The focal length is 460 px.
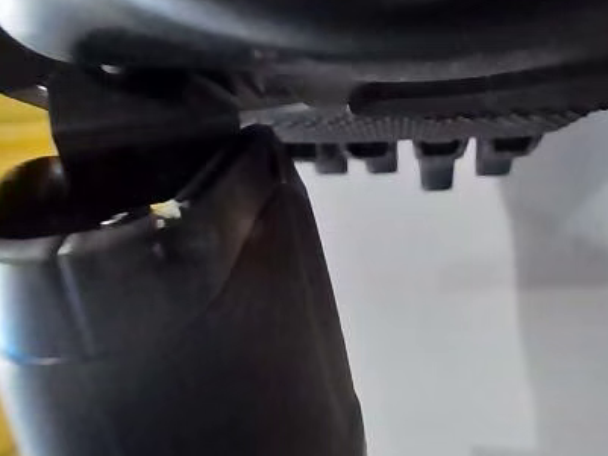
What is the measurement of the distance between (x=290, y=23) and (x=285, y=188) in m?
0.03

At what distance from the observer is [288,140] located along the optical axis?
96 mm

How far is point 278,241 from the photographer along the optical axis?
0.07 meters

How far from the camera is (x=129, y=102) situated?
70 mm

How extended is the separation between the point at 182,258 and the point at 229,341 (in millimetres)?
15

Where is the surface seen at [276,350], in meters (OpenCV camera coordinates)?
(-0.004, 0.019, 0.073)

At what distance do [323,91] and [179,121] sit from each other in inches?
0.87

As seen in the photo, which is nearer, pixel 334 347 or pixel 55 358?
pixel 55 358

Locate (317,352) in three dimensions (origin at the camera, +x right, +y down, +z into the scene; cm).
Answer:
(0.3, 2.2, 8.3)

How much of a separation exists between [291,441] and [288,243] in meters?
0.03

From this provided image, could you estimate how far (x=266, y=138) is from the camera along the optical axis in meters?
0.07

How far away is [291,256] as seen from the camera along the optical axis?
7.7 cm

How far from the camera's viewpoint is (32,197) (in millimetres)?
74

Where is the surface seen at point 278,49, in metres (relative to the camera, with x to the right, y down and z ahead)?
(-0.003, -0.024, 0.062)

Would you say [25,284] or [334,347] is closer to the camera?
[25,284]

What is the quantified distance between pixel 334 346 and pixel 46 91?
65 mm

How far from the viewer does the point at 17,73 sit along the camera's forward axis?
0.255ft

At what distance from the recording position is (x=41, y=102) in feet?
0.27

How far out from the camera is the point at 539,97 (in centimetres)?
6.7

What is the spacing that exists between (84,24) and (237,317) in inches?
1.75
